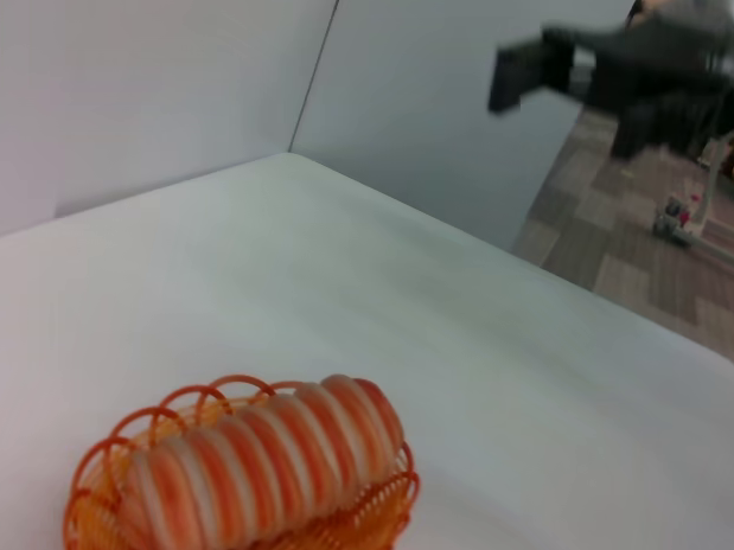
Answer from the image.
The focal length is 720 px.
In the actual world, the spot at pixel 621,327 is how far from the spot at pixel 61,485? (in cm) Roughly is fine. 59 cm.
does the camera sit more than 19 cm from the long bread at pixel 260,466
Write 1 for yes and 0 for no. 1
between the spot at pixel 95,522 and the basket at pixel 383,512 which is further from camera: The basket at pixel 383,512.
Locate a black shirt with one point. I don't see the black shirt anywhere in the frame.
